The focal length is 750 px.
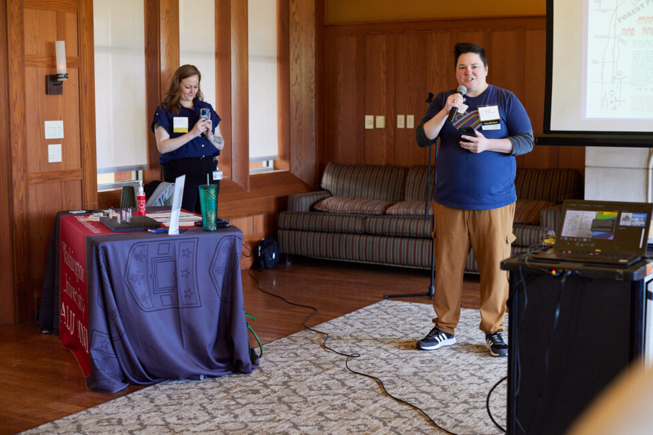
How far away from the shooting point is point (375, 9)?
25.2ft

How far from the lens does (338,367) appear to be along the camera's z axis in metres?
3.99

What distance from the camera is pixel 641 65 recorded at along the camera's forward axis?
4068 millimetres

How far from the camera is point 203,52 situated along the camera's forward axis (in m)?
6.59

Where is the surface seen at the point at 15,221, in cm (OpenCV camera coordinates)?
(-201, 3, 487)

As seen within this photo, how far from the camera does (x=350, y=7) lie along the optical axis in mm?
7788

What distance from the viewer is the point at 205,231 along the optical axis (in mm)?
3831

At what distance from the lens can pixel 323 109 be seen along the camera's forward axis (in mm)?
7990

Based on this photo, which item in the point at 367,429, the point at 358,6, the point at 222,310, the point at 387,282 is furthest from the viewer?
the point at 358,6

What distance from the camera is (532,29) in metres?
6.91

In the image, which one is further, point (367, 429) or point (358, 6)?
point (358, 6)

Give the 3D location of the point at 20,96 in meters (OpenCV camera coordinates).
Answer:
(-1.96, -0.78, 4.83)

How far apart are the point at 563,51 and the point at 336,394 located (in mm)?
2360

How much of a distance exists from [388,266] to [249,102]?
81.3 inches

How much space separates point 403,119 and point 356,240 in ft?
4.90

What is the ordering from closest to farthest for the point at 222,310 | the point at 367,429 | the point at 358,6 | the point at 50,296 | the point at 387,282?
the point at 367,429 < the point at 222,310 < the point at 50,296 < the point at 387,282 < the point at 358,6

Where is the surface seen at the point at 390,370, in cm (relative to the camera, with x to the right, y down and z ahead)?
(33, 80, 391)

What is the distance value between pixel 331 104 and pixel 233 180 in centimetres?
163

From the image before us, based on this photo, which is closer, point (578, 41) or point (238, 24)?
point (578, 41)

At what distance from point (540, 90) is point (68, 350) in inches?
186

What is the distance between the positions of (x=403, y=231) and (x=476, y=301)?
48.0 inches

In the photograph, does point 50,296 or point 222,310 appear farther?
point 50,296

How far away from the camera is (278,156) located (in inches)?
304
